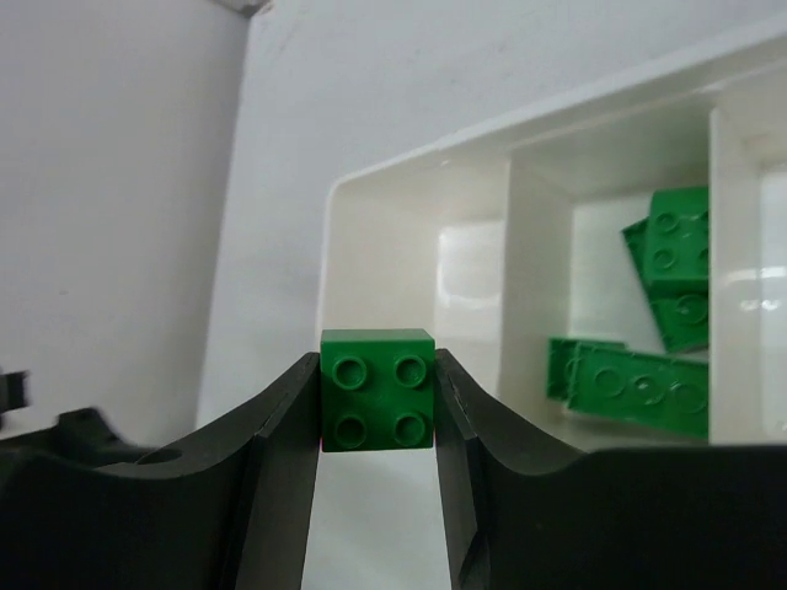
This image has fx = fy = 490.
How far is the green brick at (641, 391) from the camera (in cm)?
21.3
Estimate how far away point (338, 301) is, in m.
0.30
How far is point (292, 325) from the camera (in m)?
0.50
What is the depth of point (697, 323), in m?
0.21
